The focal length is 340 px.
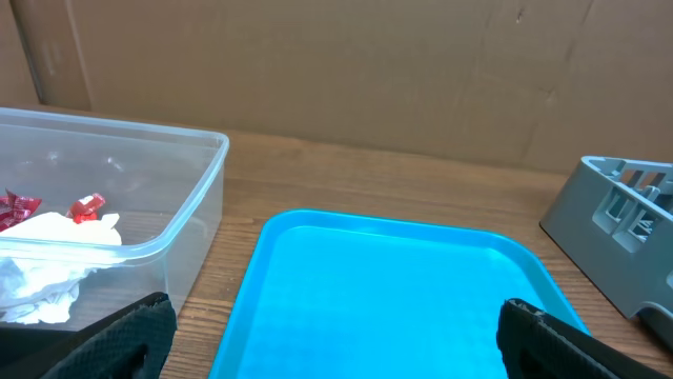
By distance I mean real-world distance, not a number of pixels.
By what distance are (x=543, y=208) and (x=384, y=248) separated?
0.279 meters

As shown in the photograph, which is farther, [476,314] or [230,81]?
[230,81]

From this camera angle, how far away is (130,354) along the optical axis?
0.076 meters

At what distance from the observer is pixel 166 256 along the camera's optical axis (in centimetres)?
21.1

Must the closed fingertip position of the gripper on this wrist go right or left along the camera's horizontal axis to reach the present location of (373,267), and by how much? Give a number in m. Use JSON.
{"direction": "right", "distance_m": 0.037}

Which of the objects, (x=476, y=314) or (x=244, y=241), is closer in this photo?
(x=476, y=314)

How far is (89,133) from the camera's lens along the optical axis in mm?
345

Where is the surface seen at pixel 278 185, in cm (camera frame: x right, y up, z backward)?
(-8.0, 0.6, -45.6)

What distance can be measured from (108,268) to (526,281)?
369 millimetres

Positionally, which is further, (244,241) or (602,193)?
(602,193)

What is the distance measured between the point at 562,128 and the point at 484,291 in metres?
0.411

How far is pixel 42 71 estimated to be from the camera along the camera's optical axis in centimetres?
57.9

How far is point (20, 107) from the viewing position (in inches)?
22.61

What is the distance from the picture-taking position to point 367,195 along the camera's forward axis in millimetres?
465

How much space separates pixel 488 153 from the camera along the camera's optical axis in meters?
0.620

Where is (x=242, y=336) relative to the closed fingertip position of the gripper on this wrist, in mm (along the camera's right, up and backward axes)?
(-70, -74, -157)

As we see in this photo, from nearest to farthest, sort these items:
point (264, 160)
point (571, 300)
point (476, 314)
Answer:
1. point (476, 314)
2. point (571, 300)
3. point (264, 160)

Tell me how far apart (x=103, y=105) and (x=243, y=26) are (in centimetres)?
30.0

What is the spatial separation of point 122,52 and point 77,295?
1.580 ft

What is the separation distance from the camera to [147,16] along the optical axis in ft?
1.735

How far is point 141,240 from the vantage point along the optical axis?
33.3cm

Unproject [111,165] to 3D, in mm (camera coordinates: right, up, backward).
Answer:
(-243, 27, -365)

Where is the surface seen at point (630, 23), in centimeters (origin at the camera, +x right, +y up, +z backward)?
(43.8, 25.0, -50.7)

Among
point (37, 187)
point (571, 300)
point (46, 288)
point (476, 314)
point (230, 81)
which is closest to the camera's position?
point (46, 288)

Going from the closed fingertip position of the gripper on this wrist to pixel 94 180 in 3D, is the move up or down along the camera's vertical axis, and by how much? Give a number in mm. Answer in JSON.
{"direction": "up", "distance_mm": 45}

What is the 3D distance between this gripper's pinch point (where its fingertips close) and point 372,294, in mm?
229

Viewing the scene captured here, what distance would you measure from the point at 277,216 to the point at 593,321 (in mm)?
326
